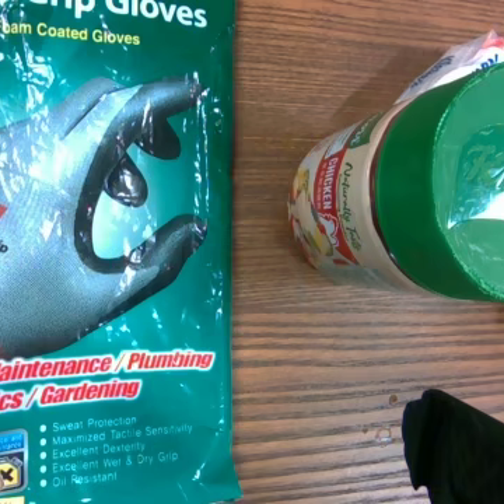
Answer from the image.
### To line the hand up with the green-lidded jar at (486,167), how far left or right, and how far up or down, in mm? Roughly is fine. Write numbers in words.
right by seventy-six millimetres, then up by forty millimetres

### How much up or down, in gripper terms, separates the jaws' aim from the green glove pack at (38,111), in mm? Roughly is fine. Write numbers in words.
up by forty-eight millimetres

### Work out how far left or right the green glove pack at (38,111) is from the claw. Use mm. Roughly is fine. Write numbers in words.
left by fifty-four millimetres

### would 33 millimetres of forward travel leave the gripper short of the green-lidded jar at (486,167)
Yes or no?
yes

